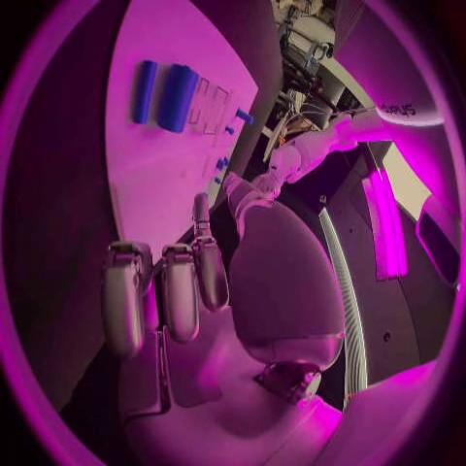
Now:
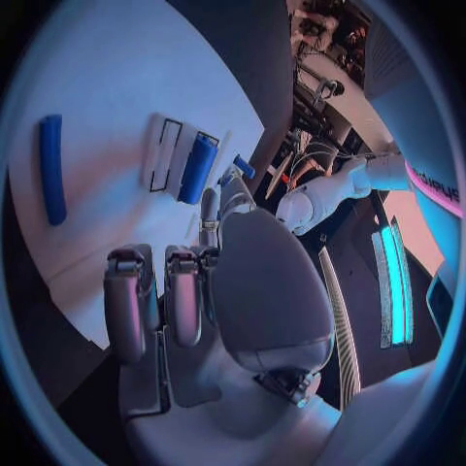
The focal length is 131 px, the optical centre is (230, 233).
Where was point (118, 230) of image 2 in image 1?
[162, 151]
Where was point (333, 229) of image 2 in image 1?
[332, 191]
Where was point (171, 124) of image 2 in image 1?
[201, 80]
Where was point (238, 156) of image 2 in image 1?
[239, 109]
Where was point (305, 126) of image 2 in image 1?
[296, 86]
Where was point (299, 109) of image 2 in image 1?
[290, 70]
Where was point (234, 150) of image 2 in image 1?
[236, 104]
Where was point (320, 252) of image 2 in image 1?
[321, 214]
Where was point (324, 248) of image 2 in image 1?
[324, 209]
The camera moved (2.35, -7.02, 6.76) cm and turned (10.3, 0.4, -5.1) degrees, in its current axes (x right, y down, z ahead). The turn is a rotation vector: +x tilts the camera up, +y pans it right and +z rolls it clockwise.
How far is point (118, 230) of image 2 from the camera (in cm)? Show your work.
Match in image 1: (162, 151)
Lens distortion: too large to triangulate
Depth ≈ 10.6 cm
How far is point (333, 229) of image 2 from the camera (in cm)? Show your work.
Match in image 1: (332, 191)
Lens distortion: too large to triangulate
Depth ≈ 245.1 cm
